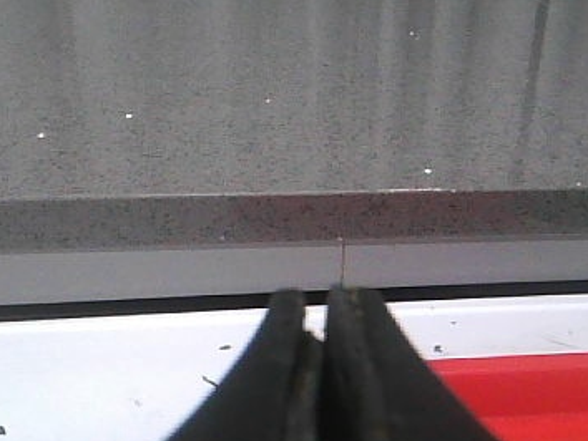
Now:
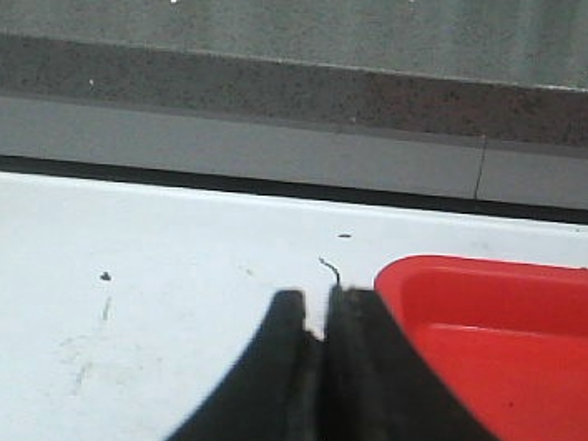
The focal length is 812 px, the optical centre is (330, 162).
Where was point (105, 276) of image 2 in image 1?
[1, 430]
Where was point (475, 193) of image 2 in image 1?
[340, 285]
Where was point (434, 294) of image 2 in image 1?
hidden
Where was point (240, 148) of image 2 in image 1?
[119, 275]
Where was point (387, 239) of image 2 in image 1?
hidden
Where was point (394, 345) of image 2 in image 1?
on the gripper
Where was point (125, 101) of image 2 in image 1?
[3, 249]
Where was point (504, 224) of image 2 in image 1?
hidden
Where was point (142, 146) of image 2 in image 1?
[24, 286]
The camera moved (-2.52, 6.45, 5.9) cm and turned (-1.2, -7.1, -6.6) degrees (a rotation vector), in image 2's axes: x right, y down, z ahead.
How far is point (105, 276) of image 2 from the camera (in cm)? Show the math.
In image 1: (1, 430)
Lens distortion: small
Without the rotation = (1, 430) rotated by (1.2, 7.1, 6.6) degrees = (89, 368)
Disparity in y = 368 - 276 = 92 px
Pixels from centre = 368 - 162 = 206 px
Depth = (focal length × move down - pixels from centre × move ahead) / disparity = (812 × 6.45 - 206 × 5.9) / 92 = (5237.4 - 1215.4) / 92 = 4022 / 92 = 43.7 cm
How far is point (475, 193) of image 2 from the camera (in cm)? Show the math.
In image 1: (340, 285)
Lens distortion: small
Without the rotation = (340, 285) rotated by (1.2, 7.1, 6.6) degrees = (428, 275)
Disparity in y = 275 - 193 = 82 px
Pixels from centre = 275 - 162 = 113 px
Depth = (focal length × move down - pixels from centre × move ahead) / disparity = (812 × 6.45 - 113 × 5.9) / 82 = (5237.4 - 666.7) / 82 = 4570.7 / 82 = 55.7 cm
